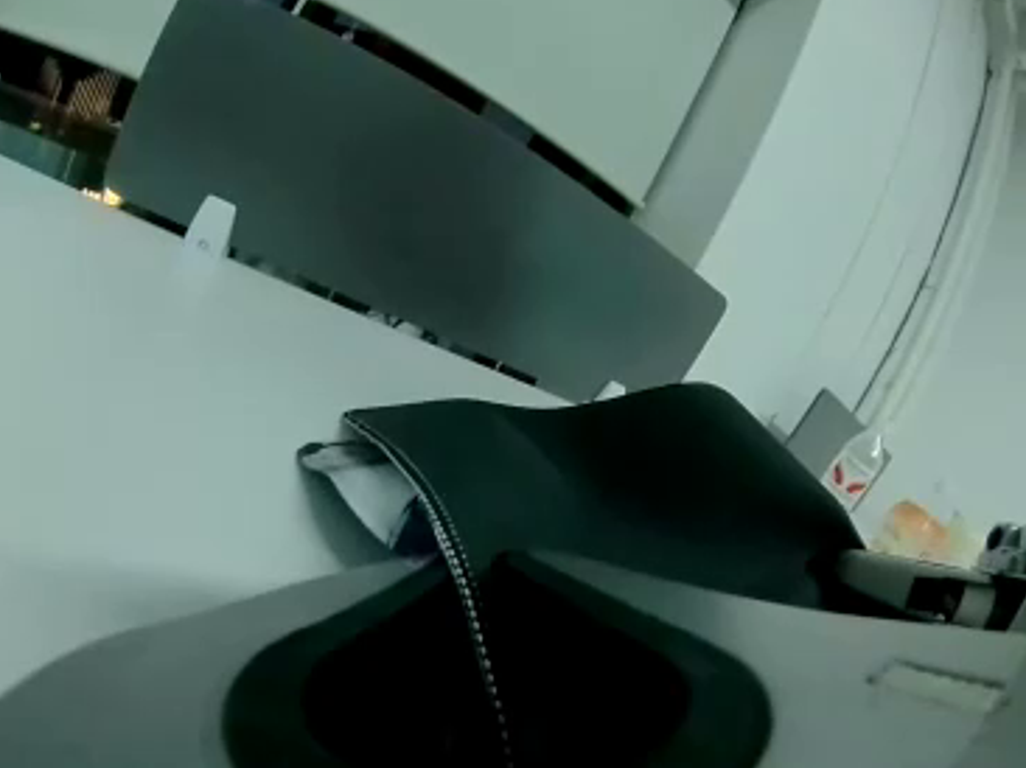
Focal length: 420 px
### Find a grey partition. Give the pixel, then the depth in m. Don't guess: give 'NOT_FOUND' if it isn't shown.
column 410, row 217, 0.42 metres

